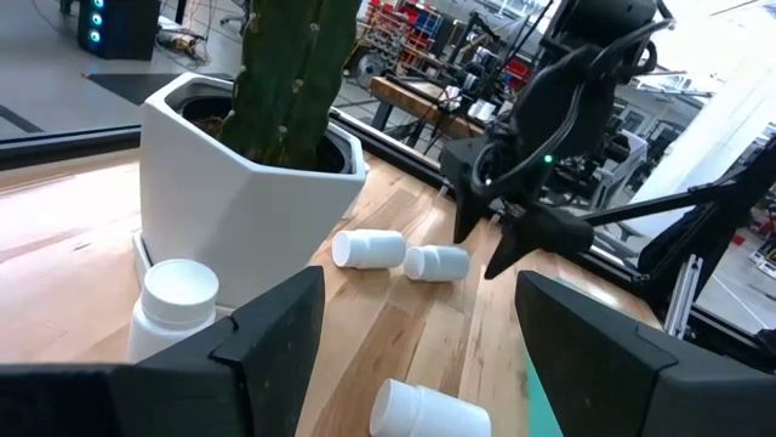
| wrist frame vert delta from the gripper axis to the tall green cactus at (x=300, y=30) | 3.1 inches up |
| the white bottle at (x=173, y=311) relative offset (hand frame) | 4.6 inches to the left, 2.0 inches down, 2.7 inches forward |
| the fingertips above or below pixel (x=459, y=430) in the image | above |
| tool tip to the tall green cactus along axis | 5.2 inches |
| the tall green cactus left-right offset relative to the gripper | 2.3 inches to the left |
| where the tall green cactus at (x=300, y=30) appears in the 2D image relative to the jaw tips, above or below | above |
